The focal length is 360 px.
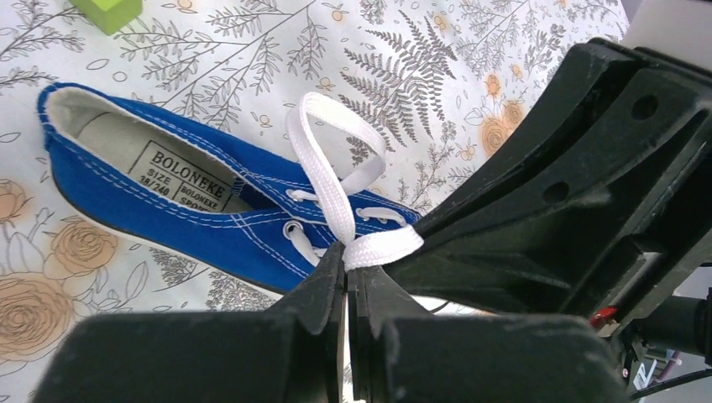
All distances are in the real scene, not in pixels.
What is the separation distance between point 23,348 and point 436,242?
0.653 ft

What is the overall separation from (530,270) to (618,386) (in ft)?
0.392

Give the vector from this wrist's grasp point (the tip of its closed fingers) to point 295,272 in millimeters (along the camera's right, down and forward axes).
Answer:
(-31, 17, 43)

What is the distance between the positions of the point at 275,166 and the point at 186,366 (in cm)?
16.3

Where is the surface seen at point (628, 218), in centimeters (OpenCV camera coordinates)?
(8.7, 0.4, 11.4)

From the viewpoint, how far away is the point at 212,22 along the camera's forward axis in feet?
0.746

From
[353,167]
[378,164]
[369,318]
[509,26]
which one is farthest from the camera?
[509,26]

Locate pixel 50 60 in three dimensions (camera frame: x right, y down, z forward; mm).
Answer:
(-159, -75, 185)

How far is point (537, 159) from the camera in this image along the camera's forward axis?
131mm

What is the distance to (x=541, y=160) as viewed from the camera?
0.132 metres

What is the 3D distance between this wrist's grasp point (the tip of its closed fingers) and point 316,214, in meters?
0.039

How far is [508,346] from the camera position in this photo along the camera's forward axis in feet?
0.103

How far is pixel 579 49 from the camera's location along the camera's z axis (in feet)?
0.413

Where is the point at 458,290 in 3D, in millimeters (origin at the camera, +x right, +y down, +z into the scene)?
(43, 36, 154)

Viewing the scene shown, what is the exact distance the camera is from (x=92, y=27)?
0.641ft

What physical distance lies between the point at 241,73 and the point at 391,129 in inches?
4.72

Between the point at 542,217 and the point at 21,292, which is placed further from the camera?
the point at 21,292

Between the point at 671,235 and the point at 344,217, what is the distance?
110 millimetres

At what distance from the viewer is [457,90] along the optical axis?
1.088 feet

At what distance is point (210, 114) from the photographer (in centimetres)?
22.2

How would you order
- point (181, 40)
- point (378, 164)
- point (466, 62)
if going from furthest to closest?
1. point (466, 62)
2. point (181, 40)
3. point (378, 164)

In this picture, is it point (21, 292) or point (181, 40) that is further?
point (181, 40)

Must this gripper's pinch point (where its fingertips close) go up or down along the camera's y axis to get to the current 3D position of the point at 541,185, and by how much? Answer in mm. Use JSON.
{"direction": "up", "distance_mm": 25}

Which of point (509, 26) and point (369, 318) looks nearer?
point (369, 318)

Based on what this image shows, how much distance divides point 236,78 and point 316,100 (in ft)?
0.392

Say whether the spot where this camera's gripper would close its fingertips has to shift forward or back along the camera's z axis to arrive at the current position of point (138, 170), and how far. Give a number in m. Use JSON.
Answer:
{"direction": "forward", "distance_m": 0.042}

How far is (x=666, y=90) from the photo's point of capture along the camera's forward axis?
98 millimetres
